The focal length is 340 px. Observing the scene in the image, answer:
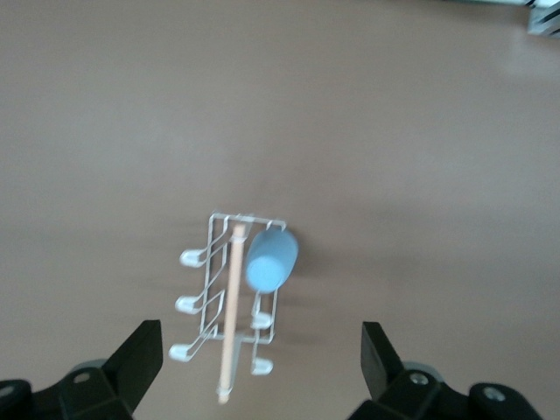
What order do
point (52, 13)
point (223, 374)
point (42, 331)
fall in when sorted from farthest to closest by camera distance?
point (42, 331), point (52, 13), point (223, 374)

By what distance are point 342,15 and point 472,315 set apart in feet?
1.96

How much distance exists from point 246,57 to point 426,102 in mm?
325

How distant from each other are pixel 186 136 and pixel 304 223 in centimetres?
26.0

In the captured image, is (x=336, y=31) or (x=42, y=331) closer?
(x=336, y=31)

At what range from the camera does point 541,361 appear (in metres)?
0.66

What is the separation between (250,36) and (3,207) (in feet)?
1.75

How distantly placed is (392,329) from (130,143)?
1.938 feet

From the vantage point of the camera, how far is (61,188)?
0.60 metres

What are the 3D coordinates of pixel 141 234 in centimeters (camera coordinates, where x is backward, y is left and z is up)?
(-61.5, 25.7, -3.7)

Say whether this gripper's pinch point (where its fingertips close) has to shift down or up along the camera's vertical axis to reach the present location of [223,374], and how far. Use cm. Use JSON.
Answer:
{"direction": "down", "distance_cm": 15.8}

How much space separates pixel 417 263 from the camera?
0.63 meters

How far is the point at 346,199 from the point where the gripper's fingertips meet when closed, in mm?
474

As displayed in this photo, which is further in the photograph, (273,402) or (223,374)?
(273,402)

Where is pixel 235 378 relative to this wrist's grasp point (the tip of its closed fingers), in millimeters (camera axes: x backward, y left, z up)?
(-489, 81, -257)

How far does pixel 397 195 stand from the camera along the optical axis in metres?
0.61

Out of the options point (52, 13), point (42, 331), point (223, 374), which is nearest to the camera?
point (223, 374)

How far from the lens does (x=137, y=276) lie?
2.049ft

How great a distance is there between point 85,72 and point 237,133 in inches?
11.06

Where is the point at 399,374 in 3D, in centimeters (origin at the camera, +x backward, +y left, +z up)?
(-11.2, -3.9, -5.4)

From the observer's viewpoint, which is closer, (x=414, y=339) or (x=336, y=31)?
(x=336, y=31)

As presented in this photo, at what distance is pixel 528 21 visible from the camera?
0.58 m

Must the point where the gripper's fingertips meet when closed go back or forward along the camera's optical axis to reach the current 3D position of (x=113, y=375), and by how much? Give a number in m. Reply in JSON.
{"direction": "back", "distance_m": 0.051}

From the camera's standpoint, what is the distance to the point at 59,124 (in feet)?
1.93

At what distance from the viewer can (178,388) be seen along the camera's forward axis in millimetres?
654

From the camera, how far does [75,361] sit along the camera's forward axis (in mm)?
643

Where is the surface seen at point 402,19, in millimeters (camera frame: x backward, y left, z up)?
(-577, -205, 333)
